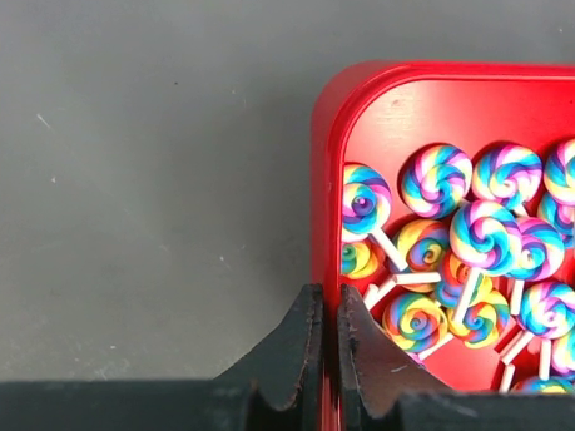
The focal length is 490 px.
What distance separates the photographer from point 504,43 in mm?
231

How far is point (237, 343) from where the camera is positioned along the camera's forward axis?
217 mm

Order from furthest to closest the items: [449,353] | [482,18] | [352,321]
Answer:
[482,18] > [449,353] > [352,321]

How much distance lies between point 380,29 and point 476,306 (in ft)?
0.424

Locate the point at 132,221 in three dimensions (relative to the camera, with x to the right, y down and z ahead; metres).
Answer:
(-0.064, 0.003, 0.209)

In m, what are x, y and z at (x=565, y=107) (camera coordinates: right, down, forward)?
(0.107, -0.042, 0.180)

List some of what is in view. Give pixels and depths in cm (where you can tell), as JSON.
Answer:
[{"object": "table", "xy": [109, 122], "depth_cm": 20.6}, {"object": "red tray", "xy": [325, 147]}, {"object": "candies", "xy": [485, 234], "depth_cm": 17.9}]

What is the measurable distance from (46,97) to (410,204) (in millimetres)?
148

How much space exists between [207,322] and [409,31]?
160mm

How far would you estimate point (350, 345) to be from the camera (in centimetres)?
9.6

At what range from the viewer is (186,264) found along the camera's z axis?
0.213 metres

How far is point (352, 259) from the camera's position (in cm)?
18.1

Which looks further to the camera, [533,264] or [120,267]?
[120,267]

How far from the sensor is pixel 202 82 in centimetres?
21.1

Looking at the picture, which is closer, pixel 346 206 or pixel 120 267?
pixel 346 206

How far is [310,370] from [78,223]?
5.96 inches

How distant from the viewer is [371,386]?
0.241 ft

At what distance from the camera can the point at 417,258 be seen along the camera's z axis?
0.607 ft
